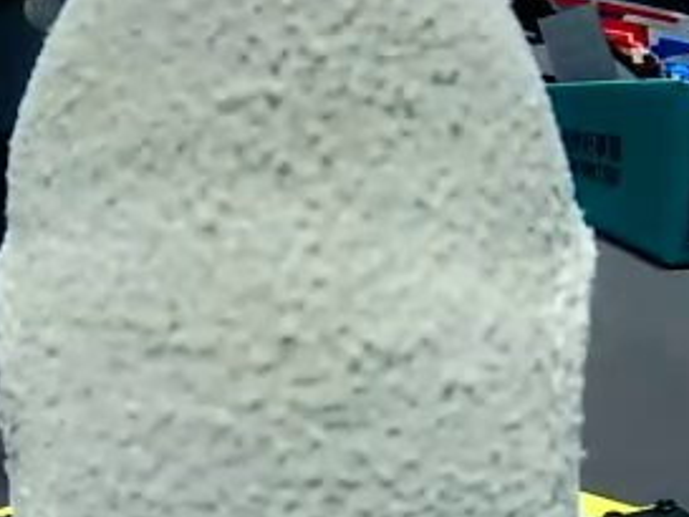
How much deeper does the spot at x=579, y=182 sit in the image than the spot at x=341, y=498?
About 44.7 cm.
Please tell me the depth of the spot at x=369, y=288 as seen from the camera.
About 4.5 cm.
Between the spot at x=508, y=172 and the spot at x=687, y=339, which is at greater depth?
The spot at x=687, y=339.
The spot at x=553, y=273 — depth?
About 4.9 cm.
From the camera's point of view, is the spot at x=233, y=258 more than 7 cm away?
No.
